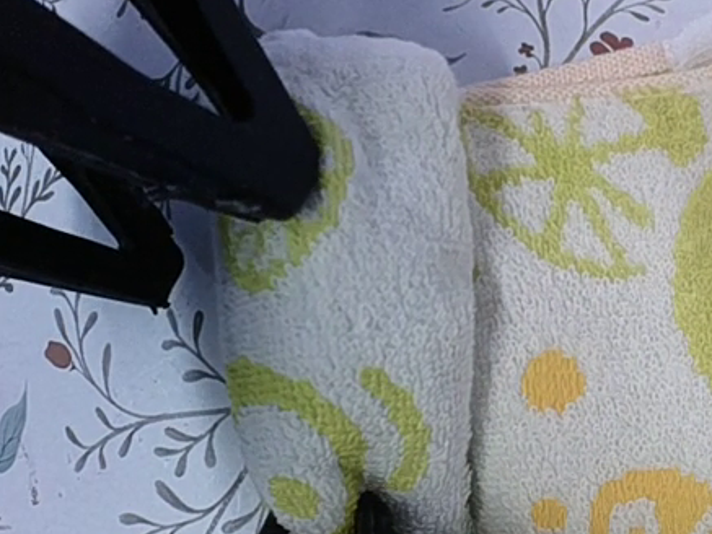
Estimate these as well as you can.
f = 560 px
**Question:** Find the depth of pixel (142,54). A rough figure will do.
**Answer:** 15 centimeters

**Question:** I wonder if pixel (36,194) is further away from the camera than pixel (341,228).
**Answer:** yes

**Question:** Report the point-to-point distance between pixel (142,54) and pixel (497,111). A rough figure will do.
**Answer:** 11 centimeters

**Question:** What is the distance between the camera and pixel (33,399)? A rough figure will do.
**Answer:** 14 centimeters

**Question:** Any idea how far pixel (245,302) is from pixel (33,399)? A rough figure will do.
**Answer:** 10 centimeters

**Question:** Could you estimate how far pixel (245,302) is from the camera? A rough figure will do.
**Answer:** 9 centimeters

